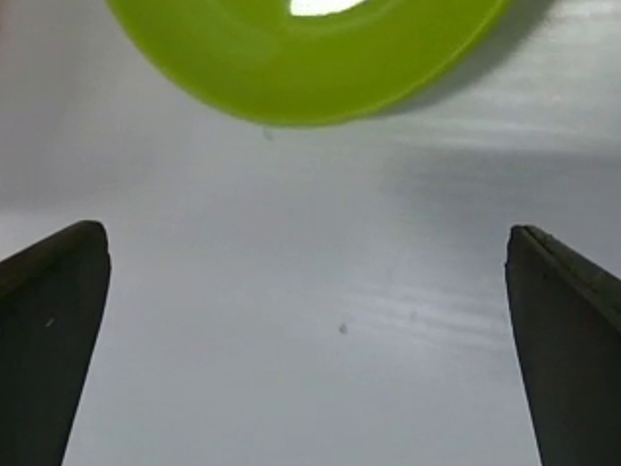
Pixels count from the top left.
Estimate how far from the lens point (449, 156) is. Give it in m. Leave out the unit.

0.196

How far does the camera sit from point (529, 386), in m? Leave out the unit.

0.134

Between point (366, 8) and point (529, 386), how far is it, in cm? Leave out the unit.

10.3

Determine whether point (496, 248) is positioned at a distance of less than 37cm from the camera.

Yep

